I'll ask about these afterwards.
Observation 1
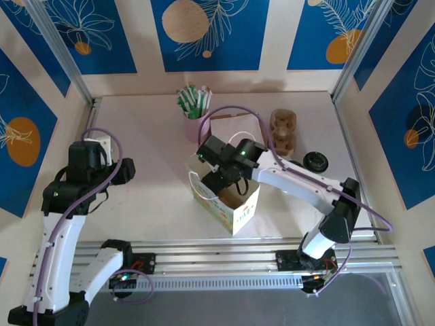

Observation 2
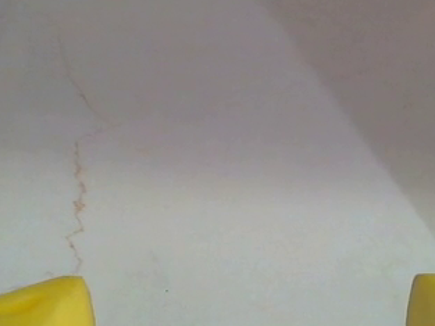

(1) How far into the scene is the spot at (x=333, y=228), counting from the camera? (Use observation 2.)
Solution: The depth is 14.6 in.
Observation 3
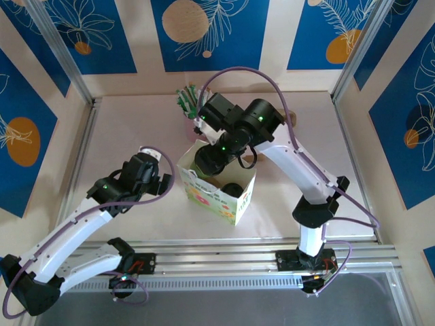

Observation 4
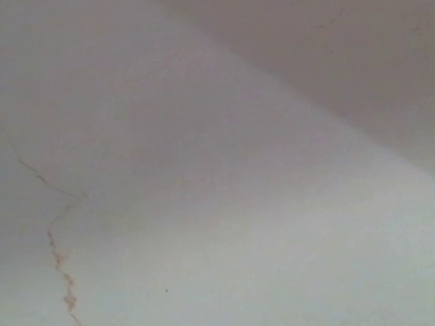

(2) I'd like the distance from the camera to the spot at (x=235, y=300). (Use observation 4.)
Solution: 11.2 in.
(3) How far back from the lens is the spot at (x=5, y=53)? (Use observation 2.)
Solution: About 14.4 in.
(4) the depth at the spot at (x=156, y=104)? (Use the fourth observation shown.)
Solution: It's about 12.4 in away.
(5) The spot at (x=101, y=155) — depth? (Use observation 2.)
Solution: The spot at (x=101, y=155) sits about 14.2 in away.
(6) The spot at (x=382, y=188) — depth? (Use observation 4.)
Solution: Somewhere near 10.8 in.
